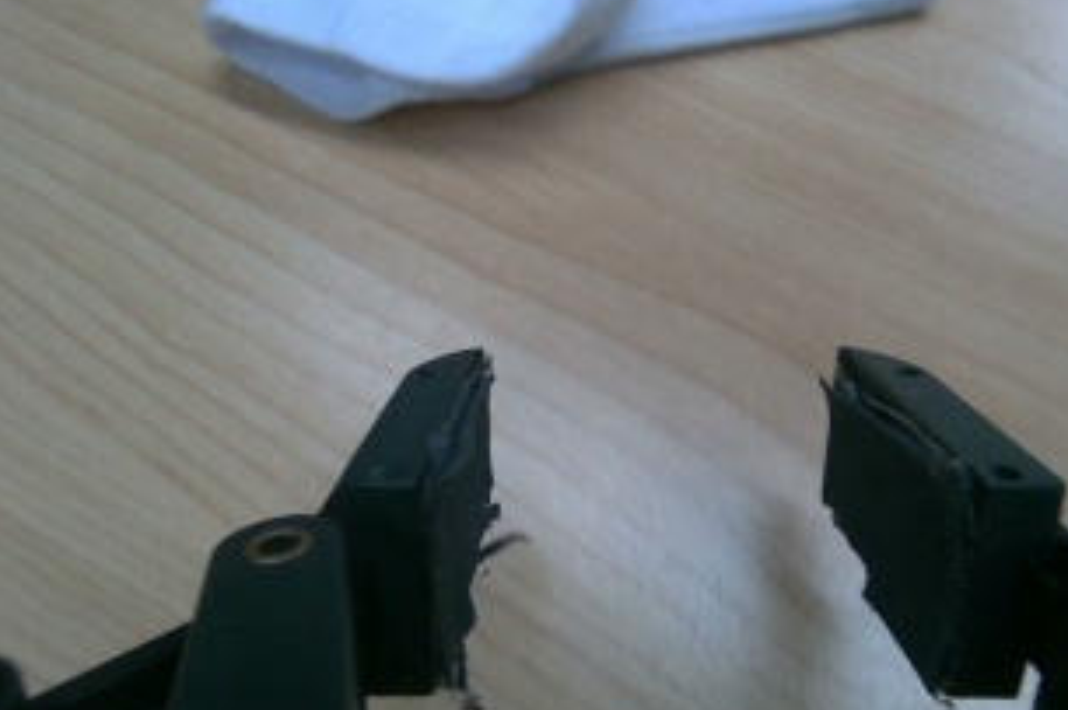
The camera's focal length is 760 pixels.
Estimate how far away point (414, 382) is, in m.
0.092
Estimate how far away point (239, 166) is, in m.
0.176
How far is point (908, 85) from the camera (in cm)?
17.5
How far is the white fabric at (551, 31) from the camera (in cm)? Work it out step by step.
True span ≈ 14.4 cm
Edges: (208, 31), (817, 31)
Span in the image = 817 - 208 = 609 px
Depth = focal length * true span / span in the image = 760 * 14.4 / 609 = 18.0 cm
